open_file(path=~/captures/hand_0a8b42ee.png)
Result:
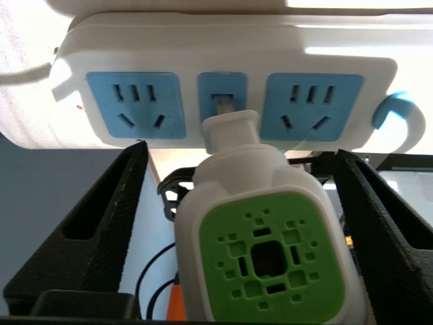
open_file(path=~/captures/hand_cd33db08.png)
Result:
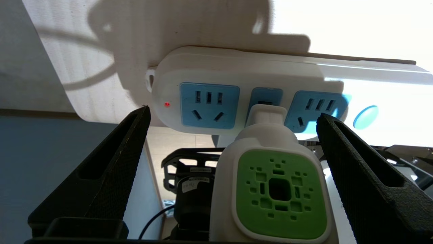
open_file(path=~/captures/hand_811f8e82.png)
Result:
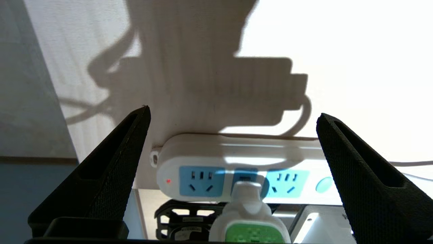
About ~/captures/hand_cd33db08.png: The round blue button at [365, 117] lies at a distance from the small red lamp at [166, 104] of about twelve centimetres.
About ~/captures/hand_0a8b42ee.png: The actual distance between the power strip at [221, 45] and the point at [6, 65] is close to eleven centimetres.
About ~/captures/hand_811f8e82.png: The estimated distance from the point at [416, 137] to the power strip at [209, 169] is eighteen centimetres.
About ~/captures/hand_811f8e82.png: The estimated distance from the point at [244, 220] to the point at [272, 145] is six centimetres.
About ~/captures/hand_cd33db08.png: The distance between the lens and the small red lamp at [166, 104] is thirteen centimetres.
